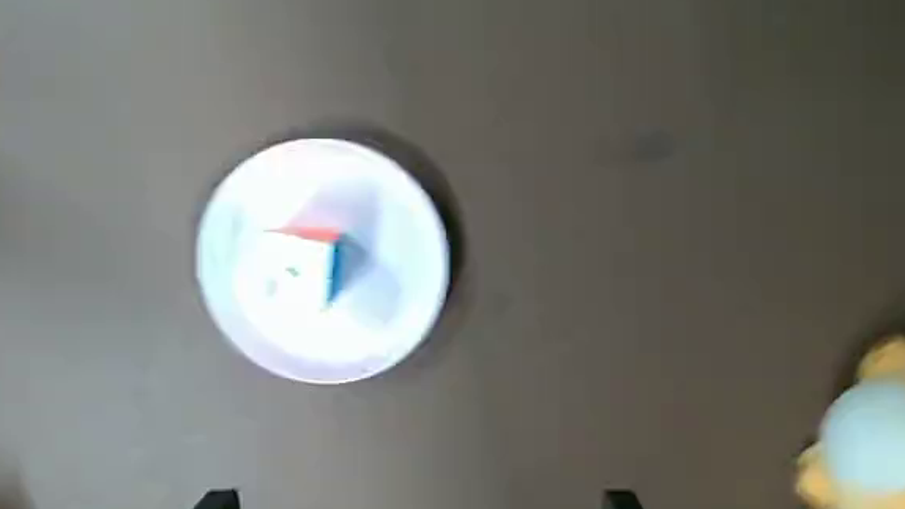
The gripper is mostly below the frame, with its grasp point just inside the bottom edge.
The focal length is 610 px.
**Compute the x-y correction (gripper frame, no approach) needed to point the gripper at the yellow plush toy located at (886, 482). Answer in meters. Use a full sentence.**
The sideways and vertical offset from the gripper's axis to the yellow plush toy located at (886, 482) is 0.280 meters right and 0.102 meters down.

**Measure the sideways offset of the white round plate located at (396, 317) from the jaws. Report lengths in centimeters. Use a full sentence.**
I need to move sideways to line up with the white round plate located at (396, 317), and the move is 4.2 centimeters left.

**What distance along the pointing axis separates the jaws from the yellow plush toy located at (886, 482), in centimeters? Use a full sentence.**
The along-axis distance from the fingertips to the yellow plush toy located at (886, 482) works out to 22.3 centimeters.

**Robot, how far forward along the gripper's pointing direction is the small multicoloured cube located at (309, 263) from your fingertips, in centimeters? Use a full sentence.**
Counting only the direction the gripper points, the small multicoloured cube located at (309, 263) is ahead of the jaw tips by 27.4 centimeters.

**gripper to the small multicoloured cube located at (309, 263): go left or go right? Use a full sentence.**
To grasp the small multicoloured cube located at (309, 263), the jaws have to slide left.

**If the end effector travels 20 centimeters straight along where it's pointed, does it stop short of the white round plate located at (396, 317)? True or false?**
true

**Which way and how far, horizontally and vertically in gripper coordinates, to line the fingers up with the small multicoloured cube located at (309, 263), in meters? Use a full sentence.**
Aligning the claw with the small multicoloured cube located at (309, 263) in the tool frame takes 0.097 meters left and 0.034 meters up.

